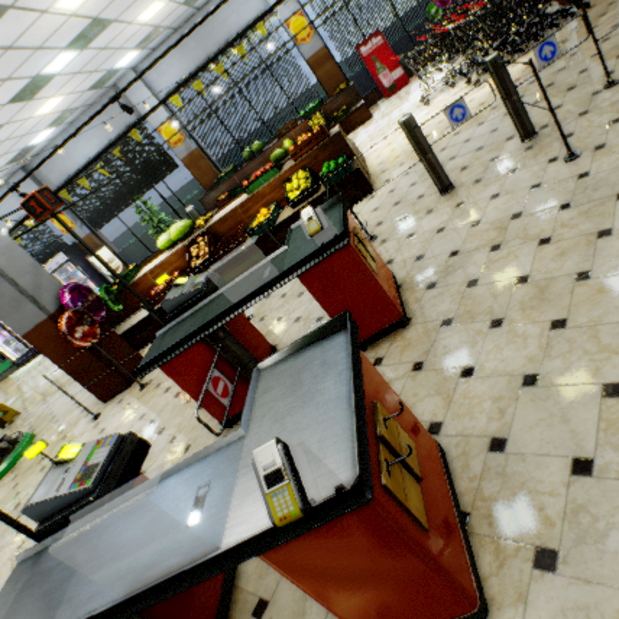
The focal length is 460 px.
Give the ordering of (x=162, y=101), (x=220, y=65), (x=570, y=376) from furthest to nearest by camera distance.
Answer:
(x=220, y=65) → (x=162, y=101) → (x=570, y=376)

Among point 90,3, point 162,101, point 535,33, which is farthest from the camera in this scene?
point 90,3

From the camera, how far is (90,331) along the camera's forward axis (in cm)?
693

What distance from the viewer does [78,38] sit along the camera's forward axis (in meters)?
9.46

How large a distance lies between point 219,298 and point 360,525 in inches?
116

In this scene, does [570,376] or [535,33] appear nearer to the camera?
[570,376]

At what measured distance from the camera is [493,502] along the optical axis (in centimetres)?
217

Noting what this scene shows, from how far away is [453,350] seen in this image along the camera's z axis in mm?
3179

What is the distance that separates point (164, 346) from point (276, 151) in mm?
10732

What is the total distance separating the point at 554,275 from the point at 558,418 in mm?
1211

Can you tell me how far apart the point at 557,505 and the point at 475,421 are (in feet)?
2.24

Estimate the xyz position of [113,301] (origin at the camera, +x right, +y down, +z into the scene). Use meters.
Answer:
(-3.09, -0.13, 7.68)

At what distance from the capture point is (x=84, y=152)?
1567cm

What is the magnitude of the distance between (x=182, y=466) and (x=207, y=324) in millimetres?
1681

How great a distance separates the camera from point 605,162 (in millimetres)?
3704

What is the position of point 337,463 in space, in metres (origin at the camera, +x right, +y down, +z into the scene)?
(0.11, 0.54, 1.65)

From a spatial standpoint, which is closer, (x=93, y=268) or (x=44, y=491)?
(x=44, y=491)

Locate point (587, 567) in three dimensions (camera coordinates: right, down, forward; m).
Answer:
(1.08, 1.00, 1.72)

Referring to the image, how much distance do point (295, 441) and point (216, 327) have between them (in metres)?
2.10

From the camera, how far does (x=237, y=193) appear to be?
46.1ft

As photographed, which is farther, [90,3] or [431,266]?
[90,3]

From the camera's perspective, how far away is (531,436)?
229cm

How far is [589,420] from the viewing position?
7.06 feet
